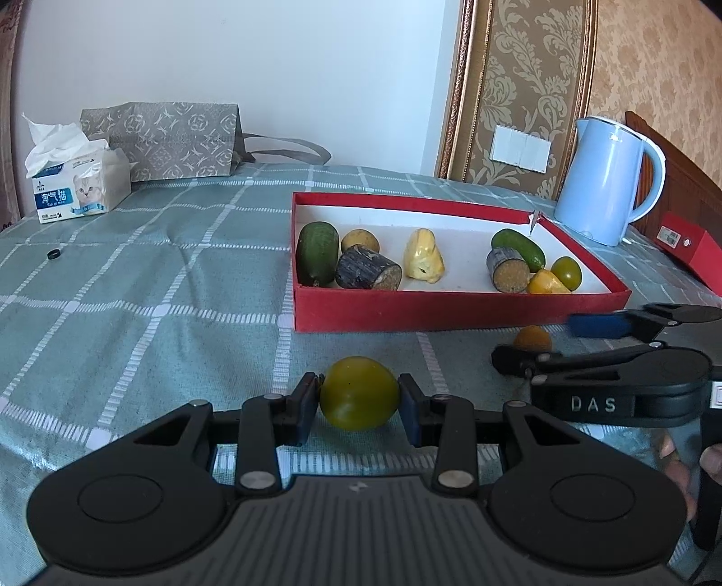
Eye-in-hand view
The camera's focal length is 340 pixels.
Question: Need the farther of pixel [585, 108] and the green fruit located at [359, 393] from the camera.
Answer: Pixel [585, 108]

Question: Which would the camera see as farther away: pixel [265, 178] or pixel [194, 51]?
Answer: Pixel [194, 51]

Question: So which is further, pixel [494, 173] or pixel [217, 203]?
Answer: Pixel [494, 173]

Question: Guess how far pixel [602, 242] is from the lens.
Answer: 0.503 m

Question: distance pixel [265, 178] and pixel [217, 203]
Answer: 0.119 m

